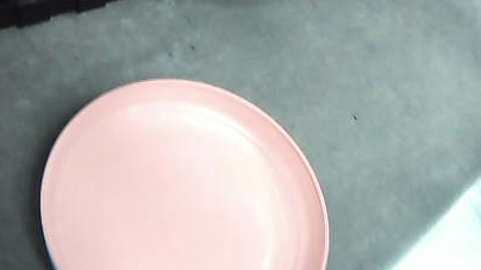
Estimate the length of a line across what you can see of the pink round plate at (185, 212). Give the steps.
True span ≈ 20.0 cm
Opposite edges: (42, 227), (325, 207)
Span in pixels = √((325 - 42)² + (227 - 207)²) = 284 px
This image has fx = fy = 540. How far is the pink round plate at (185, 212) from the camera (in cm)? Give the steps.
Distance from the camera = focal length × true span / span in pixels = 540 × 20.0 / 284 = 38.0 cm
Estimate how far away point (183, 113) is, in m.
0.412
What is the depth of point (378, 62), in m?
0.579
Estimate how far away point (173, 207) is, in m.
0.387
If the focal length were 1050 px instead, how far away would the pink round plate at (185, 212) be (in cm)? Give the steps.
Distance from the camera = focal length × true span / span in pixels = 1050 × 20.0 / 284 = 73.9 cm
